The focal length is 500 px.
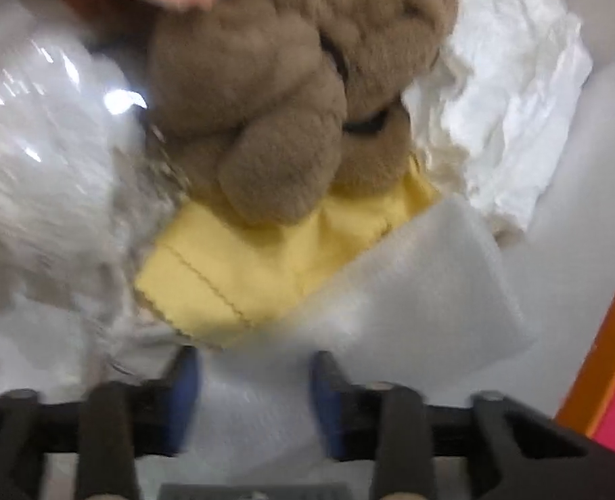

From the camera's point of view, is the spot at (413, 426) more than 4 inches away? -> no
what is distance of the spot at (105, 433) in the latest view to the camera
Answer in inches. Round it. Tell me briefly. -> Its depth is about 3 inches.
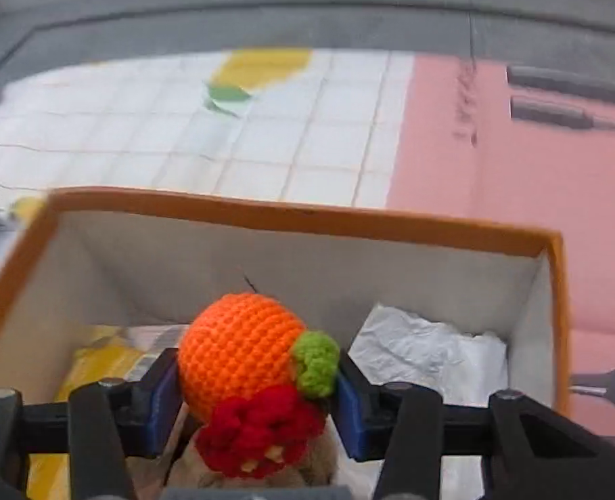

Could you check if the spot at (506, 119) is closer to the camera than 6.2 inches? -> no
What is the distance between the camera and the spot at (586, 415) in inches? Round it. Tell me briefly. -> It's 9 inches away.
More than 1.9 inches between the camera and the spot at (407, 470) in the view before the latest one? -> yes
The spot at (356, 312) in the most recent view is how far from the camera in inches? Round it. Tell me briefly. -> I'd estimate 9 inches.
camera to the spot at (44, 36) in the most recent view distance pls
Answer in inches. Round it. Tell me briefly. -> It's roughly 59 inches from the lens.
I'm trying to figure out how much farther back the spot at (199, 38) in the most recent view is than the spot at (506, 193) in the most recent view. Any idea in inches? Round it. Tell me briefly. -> 37 inches.
